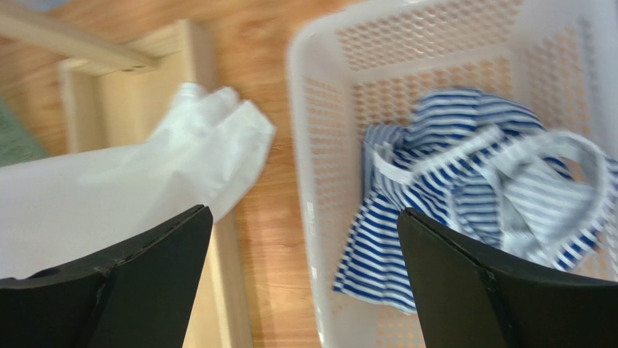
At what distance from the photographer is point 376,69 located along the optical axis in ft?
1.259

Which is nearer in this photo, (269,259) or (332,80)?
(332,80)

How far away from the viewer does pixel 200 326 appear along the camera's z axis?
1.580ft

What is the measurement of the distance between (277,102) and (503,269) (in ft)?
1.281

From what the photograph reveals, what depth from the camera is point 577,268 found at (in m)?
0.296

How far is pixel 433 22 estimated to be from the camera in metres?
0.315

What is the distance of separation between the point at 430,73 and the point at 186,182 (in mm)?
315

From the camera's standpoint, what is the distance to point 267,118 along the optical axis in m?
0.439

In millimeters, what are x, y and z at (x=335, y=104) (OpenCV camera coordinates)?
(30, -80, 370)

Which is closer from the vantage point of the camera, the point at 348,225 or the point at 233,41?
the point at 348,225

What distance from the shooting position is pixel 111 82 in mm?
509

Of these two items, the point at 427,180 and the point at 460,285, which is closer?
the point at 460,285

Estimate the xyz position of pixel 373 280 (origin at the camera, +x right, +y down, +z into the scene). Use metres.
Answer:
(0.065, 0.108, 0.329)

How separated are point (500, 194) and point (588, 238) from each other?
0.070 metres

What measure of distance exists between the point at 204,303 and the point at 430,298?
44.4 centimetres

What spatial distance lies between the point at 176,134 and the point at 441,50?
1.077ft

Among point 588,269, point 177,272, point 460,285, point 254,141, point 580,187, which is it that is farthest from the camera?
point 254,141

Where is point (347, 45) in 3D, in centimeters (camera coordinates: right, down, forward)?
(4.0, -13.6, 34.2)

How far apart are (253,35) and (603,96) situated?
0.380m

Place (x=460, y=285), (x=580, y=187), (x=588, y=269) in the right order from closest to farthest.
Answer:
1. (x=460, y=285)
2. (x=580, y=187)
3. (x=588, y=269)

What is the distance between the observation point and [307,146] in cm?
31.6

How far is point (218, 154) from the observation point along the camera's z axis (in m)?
0.407

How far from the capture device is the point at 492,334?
73mm
